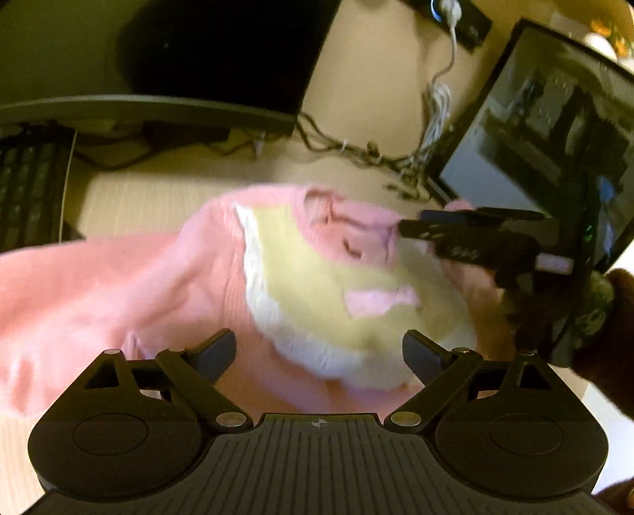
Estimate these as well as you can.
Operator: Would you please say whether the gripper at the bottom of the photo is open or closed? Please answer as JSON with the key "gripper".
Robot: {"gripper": "open"}
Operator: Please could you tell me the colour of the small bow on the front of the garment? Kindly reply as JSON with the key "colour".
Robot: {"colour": "pink"}
Operator: Give the depth of the light wooden desk at [159, 198] relative to the camera. I need it in metres. Just the number.
Robot: 0.23
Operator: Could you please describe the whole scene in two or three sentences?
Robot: A pink garment with a pale yellow front panel, white ruffled trim and a small bow lies on a light wooden desk. Behind it are a dark monitor, part of a black keyboard, some cables and a tilted dark screen or panel. A black gripper is at the bottom of the view, and another black device reaches in from the right over the garment.
